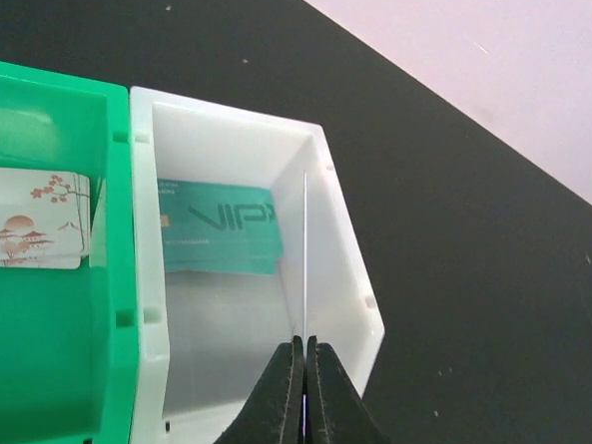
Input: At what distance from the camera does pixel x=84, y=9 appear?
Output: 13.0in.
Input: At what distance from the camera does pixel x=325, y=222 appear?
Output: 9.4in.
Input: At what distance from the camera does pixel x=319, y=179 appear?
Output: 9.7in.
